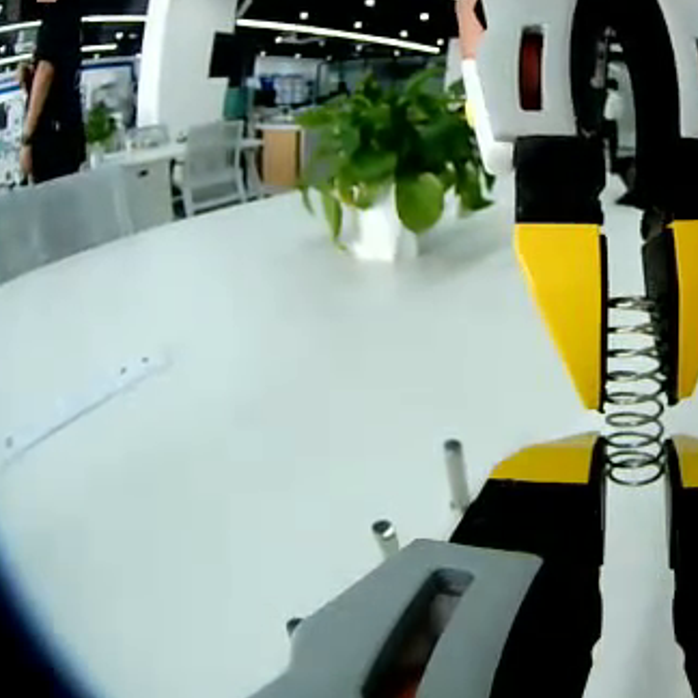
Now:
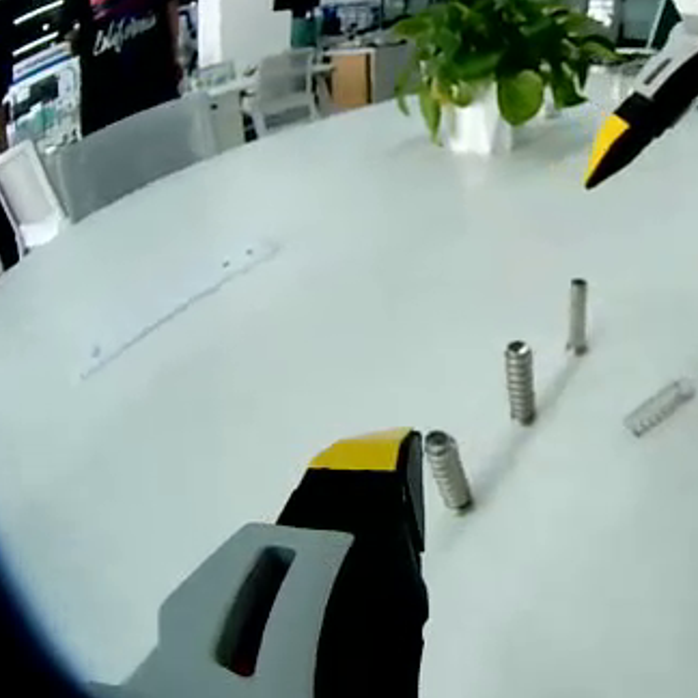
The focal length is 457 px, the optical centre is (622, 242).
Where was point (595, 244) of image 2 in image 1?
[491, 374]
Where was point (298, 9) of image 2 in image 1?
[234, 77]
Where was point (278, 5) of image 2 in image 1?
[214, 72]
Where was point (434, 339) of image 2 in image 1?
[314, 486]
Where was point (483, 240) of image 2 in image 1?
[373, 367]
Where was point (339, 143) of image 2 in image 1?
[247, 236]
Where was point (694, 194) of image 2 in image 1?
hidden
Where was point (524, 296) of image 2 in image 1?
[409, 439]
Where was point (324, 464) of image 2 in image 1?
on the gripper
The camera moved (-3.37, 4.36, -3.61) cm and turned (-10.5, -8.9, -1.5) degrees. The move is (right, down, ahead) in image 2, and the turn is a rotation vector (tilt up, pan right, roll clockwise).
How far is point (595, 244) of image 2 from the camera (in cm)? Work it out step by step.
Same point in image 1: (491, 374)
Lens distortion: too large to triangulate
Depth by eye ≈ 48.1 cm
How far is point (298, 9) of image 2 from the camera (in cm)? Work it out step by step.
Same point in image 1: (234, 77)
Lens distortion: too large to triangulate
Depth by eye ≈ 272.3 cm
